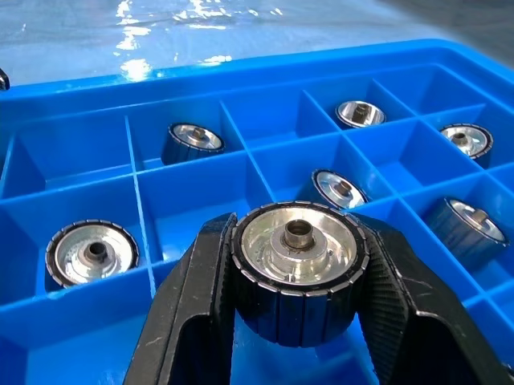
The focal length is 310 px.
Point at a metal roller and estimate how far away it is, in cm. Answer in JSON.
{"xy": [189, 142], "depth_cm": 17.0}
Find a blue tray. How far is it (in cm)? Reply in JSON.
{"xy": [83, 140], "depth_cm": 16.4}
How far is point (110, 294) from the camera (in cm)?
11.3
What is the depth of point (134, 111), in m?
0.17
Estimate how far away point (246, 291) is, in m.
0.07
